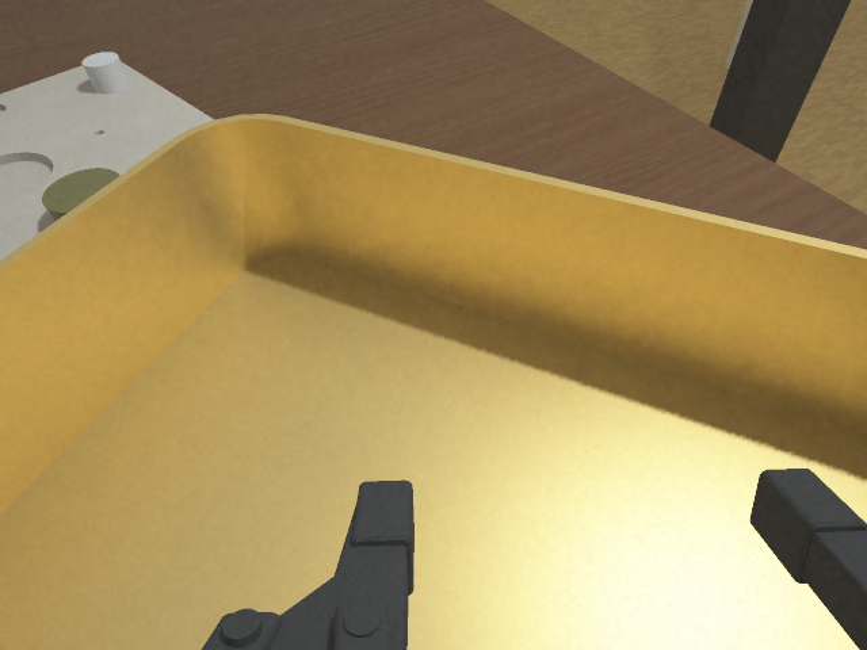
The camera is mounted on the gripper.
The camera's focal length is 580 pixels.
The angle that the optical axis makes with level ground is 48°.
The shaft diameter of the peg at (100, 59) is 21 mm.
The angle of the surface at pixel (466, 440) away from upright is 90°.
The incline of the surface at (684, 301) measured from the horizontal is 90°.
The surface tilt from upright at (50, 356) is 0°.
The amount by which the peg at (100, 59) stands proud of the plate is 17 mm.
